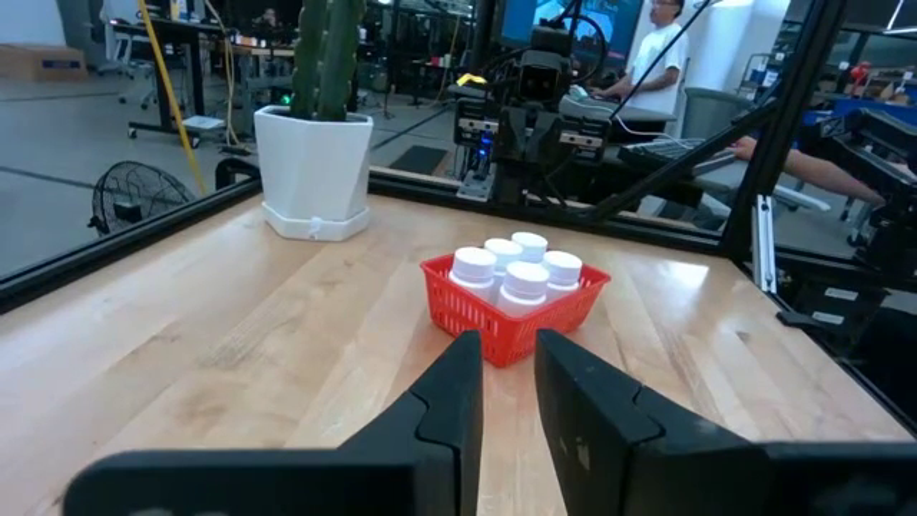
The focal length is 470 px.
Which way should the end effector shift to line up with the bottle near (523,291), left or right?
Right.
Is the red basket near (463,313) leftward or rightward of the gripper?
Left.
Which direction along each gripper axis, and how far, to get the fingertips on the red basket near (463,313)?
Left: 1.0 cm, down: 11.5 cm, forward: 25.1 cm.
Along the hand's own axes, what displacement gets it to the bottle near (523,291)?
Right: 3.8 cm, down: 9.6 cm, forward: 25.1 cm.
